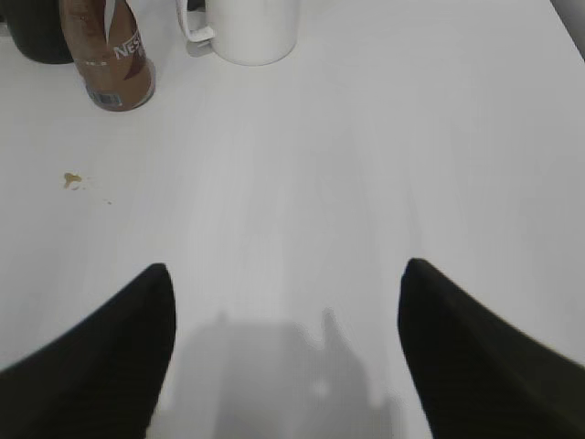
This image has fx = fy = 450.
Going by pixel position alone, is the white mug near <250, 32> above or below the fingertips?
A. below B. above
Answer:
B
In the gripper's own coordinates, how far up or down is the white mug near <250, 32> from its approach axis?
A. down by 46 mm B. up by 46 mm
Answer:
B
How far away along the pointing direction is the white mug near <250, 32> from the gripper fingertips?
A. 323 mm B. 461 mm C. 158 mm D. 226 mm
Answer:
A
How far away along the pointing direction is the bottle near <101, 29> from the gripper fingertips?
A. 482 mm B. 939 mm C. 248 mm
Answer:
C
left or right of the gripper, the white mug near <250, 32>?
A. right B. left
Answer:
B
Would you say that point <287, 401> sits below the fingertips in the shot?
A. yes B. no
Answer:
A
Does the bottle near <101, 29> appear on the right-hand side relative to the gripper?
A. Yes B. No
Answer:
B
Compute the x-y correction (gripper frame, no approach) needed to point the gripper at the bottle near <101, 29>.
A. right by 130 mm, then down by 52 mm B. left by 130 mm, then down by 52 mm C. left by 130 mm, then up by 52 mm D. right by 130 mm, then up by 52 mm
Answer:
C
